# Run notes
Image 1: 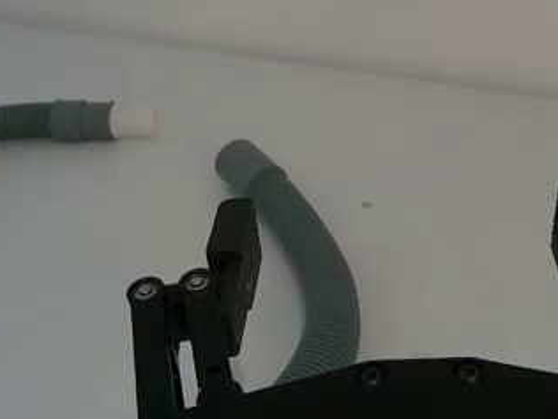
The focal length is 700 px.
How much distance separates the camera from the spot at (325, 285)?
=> 31.2 centimetres
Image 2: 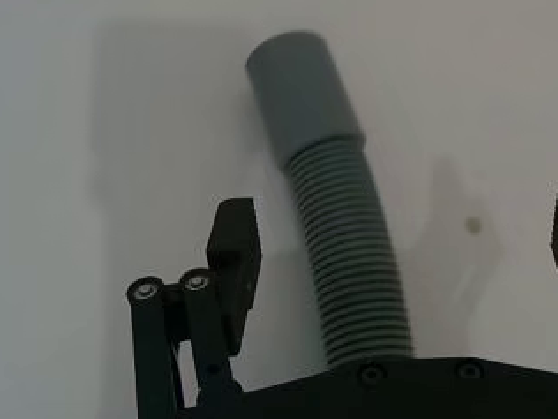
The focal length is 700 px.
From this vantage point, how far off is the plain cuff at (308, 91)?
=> 19.7 centimetres
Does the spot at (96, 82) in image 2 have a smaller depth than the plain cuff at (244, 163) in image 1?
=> yes
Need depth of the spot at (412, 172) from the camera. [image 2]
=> 21.6 centimetres
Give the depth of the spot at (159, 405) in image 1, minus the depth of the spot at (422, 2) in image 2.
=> -10.6 centimetres
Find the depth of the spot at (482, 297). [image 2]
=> 20.2 centimetres
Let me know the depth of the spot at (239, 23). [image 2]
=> 23.1 centimetres
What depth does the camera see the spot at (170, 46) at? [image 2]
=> 22.3 centimetres
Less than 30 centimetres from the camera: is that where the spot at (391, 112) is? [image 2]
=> yes
